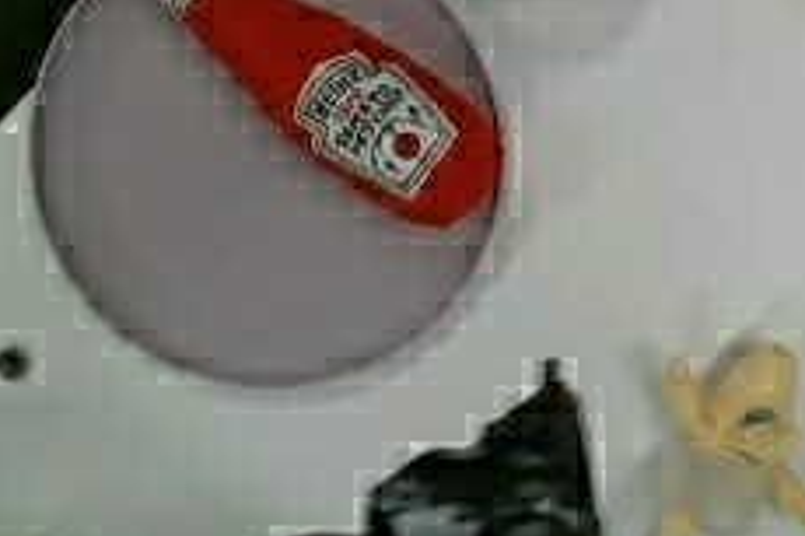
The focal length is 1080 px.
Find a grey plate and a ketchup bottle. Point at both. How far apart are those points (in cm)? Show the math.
Grey plate: at (236, 260), depth: about 58.8 cm
Ketchup bottle: at (365, 110), depth: about 54.0 cm
Offset across the image: about 10.9 cm
Depth offset = 58.8 - 54.0 = 4.8 cm
Total distance = sqrt(offset across the image^2 + depth offset^2) = sqrt(10.9^2 + 4.8^2) = 11.9 cm
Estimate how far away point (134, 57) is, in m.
0.592
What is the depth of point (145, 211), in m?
0.586
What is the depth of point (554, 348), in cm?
59.4
